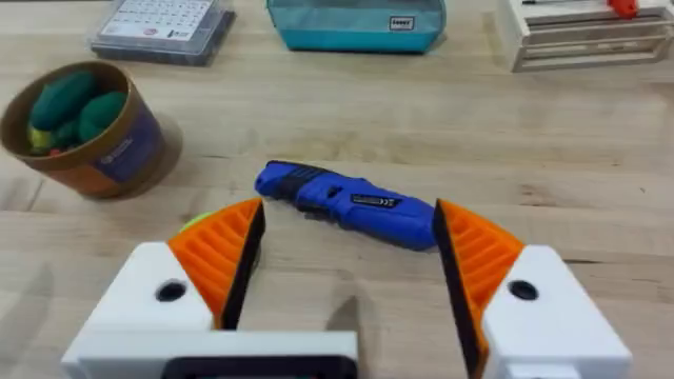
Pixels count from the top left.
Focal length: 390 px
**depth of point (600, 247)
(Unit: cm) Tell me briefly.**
That's 29.4cm.

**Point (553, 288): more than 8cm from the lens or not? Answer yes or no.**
yes

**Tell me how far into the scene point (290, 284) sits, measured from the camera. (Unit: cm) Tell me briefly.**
About 29.1cm from the camera.

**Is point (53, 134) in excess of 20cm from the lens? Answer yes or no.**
yes

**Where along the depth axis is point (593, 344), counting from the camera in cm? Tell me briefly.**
Roughly 10.3cm.

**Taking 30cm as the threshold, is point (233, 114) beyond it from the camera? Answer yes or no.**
yes

